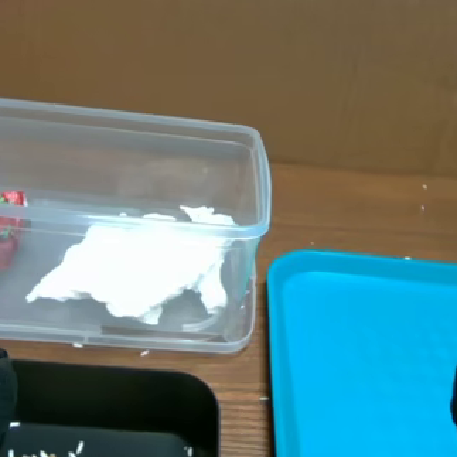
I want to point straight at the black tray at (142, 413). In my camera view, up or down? down
